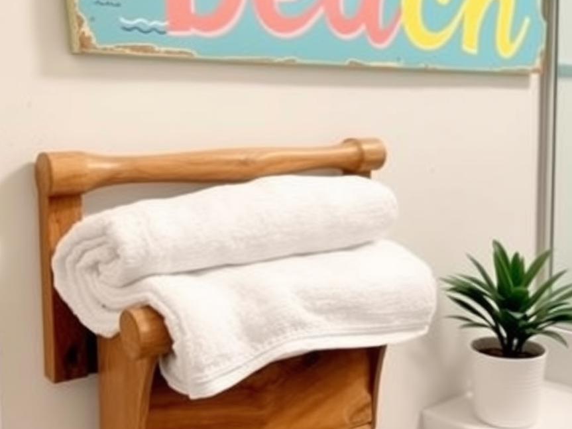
Input: I'd like to know which is nearer the camera: the white terry towel @ (276, 311) or the white ceramic pot. Format: JSON
Output: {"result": "white terry towel"}
Input: I'd like to know which is nearer the camera: the spot at (77, 367) or the potted plant. Format: JSON
Output: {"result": "spot at (77, 367)"}
Input: I'd like to know which is nearer the camera: the wooden towel rack or the spot at (441, 88). Format: JSON
Output: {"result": "wooden towel rack"}
Input: Taking 200 cm as the threshold, is the spot at (289, 158) beyond it from the camera? Format: JSON
Output: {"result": false}
Input: Estimate the distance between the camera and the spot at (511, 326). Report lengths in cm. Format: JSON
Output: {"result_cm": 115.6}
Input: what's the real distance the white terry towel @ (276, 311) to the wooden towel rack @ (127, 362)
Report lengths in cm. Format: JSON
Output: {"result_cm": 12.8}
Input: Please estimate how far the spot at (441, 88) lies from the white ceramic pot @ (507, 385). Report lengths in cm. Format: JSON
Output: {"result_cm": 32.6}
Input: how far apart the potted plant @ (513, 331) and the spot at (511, 326)
Report lengths in cm. Format: JSON
Output: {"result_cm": 0.6}
